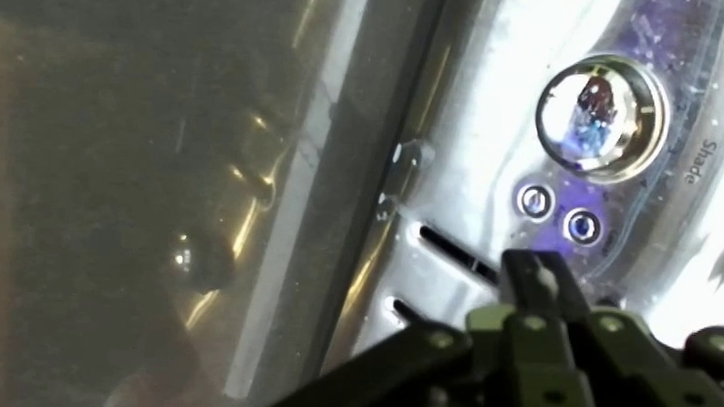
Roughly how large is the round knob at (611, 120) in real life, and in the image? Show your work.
Real size ≈ 3.9 cm
Edge pixels: (544, 91), (661, 142)
Size in pixels = sqrt((661 - 544)^2 + (142 - 91)^2) = 128 px
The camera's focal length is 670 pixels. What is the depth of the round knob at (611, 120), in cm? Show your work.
Depth = focal length * real size / size in pixels = 670 * 3.9 / 128 = 20.4 cm
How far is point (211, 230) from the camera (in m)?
0.266
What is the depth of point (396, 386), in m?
0.106
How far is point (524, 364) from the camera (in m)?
0.109
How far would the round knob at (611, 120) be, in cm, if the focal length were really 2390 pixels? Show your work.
Depth = focal length * real size / size in pixels = 2390 * 3.9 / 128 = 72.8 cm
